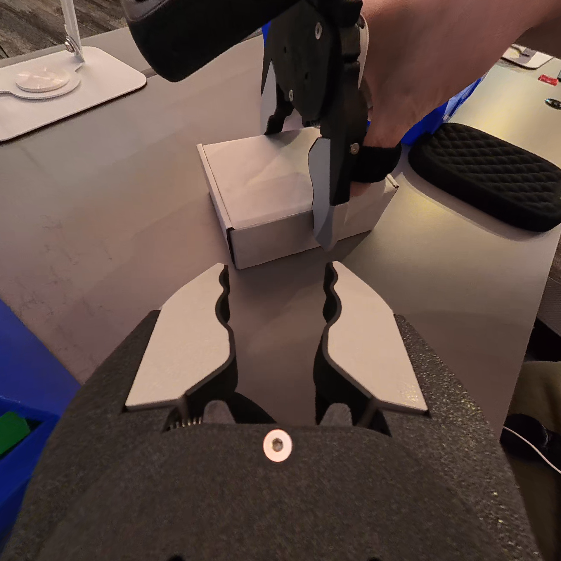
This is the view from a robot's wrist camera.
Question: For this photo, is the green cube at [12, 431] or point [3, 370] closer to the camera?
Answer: Point [3, 370]

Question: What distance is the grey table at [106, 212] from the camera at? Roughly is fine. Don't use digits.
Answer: Two hundred thirty-eight millimetres

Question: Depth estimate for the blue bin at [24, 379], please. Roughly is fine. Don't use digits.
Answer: One hundred ten millimetres

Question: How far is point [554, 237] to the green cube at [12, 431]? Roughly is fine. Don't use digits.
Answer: Four hundred ninety-eight millimetres

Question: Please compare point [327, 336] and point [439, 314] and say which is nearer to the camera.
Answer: Point [327, 336]

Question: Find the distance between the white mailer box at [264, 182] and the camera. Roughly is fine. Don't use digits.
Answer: One hundred ninety-eight millimetres

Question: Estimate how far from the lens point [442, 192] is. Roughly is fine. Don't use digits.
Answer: Two hundred eighty-eight millimetres

